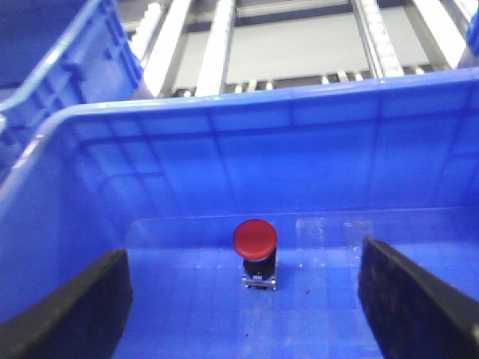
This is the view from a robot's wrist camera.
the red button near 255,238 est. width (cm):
3.6
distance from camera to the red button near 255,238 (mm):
305
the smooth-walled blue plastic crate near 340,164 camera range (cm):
33.8
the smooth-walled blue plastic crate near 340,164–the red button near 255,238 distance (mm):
106
